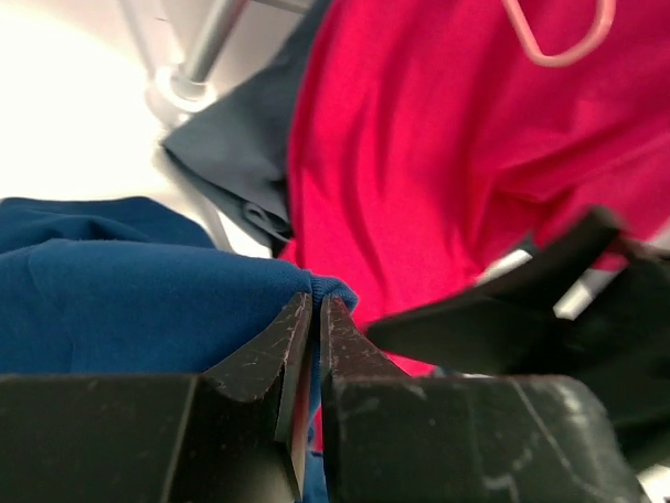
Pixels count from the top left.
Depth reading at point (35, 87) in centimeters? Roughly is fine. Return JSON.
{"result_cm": 34}
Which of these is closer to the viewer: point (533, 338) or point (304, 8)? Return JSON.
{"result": "point (533, 338)"}
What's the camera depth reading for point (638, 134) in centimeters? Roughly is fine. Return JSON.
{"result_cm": 33}
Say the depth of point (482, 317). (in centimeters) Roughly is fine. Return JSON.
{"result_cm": 20}
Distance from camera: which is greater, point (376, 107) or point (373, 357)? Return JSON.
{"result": "point (376, 107)"}
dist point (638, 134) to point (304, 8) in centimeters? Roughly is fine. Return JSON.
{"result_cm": 46}
